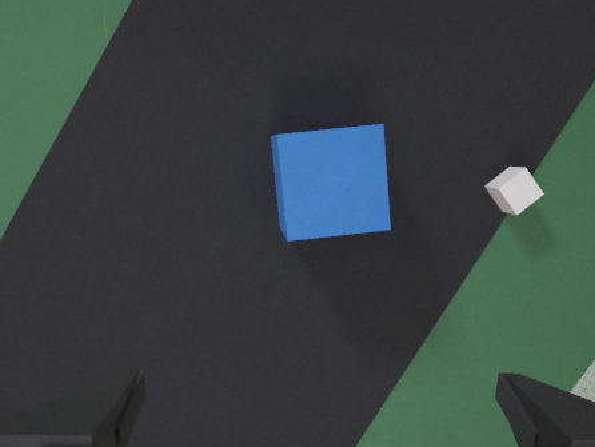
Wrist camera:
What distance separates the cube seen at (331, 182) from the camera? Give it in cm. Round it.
34

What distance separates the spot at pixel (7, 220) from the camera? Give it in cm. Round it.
39

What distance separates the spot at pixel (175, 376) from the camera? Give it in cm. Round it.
41

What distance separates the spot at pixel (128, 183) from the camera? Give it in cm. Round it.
39

